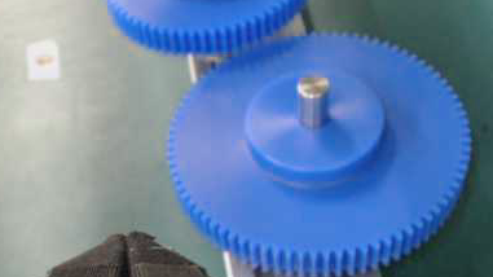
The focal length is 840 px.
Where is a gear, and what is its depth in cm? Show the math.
Position in the image: (337, 197)
Opposite edges: (180, 200), (464, 112)
Size in the image = sqrt((464 - 180)**2 + (200 - 112)**2) = 297 px
Actual size ~ 11.8 cm
Depth = focal length * actual size / size in the image = 840 * 11.8 / 297 = 33.4 cm
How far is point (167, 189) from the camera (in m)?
0.399
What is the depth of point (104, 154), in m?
0.418
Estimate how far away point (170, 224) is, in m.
0.387
